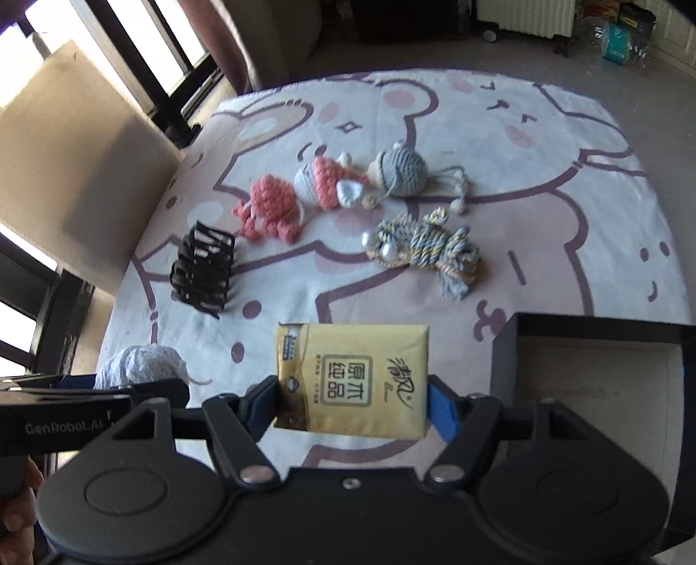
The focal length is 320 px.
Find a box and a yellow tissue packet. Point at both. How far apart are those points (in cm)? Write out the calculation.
Box: at (622, 373), depth ≈ 19.9 cm
Yellow tissue packet: at (349, 379), depth ≈ 12.5 cm
Offset in the image plane ≈ 23.2 cm
Depth offset = 19.9 - 12.5 = 7.4 cm
Straight-line distance = sqrt(offset in the image plane^2 + depth offset^2) = sqrt(23.2^2 + 7.4^2) = 24.4 cm
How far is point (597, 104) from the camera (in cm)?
32.7
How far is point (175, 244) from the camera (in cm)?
36.5
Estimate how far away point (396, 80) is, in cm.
40.3
